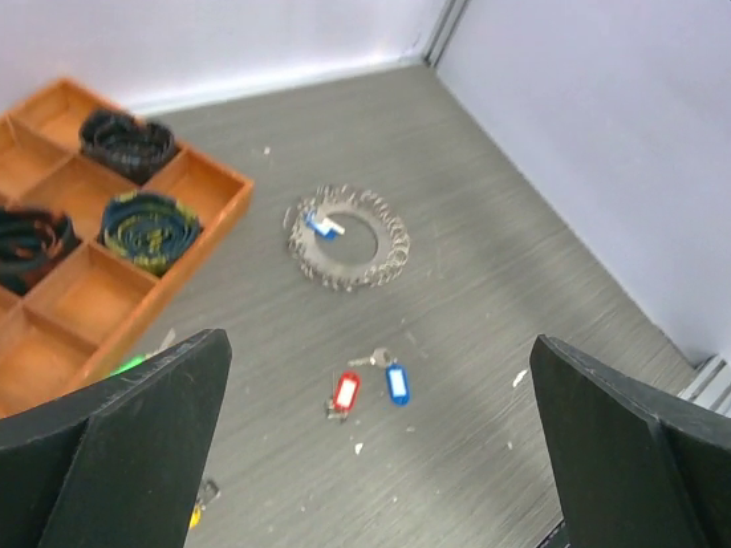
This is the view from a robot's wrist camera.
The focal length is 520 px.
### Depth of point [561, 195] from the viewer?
35.3 inches

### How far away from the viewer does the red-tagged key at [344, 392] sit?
22.6 inches

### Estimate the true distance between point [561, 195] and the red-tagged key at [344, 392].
21.9 inches

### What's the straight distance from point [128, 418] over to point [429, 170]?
29.9 inches

